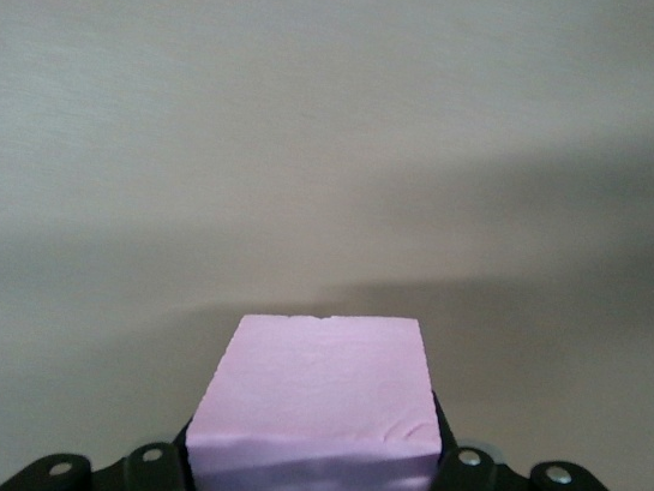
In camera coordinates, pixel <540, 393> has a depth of 244 millimeters.
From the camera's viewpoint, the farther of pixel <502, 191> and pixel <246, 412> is pixel <502, 191>.
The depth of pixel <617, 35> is 206 millimeters.
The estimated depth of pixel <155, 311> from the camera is 229 millimeters.
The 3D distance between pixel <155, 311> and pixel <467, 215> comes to 158 millimeters.
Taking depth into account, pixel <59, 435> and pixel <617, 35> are 334 millimeters apart.
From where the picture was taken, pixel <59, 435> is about 242 millimeters away.
